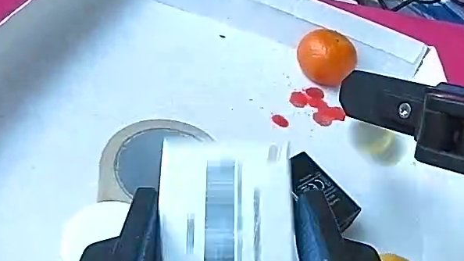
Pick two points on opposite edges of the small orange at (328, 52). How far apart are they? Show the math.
Real size: about 3.8 cm
Edge pixels: (306, 75), (345, 36)
Apparent size = sqrt((345 - 306)^2 + (75 - 36)^2) = 55 px
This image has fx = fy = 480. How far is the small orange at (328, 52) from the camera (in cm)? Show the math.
Distance = focal length * real size / apparent size = 480 * 3.8 / 55 = 33.2 cm
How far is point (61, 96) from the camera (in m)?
0.255
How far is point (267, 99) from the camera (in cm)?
29.9
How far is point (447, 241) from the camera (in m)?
0.214
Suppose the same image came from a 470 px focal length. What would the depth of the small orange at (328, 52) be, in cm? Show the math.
Distance = focal length * real size / apparent size = 470 * 3.8 / 55 = 32.5 cm
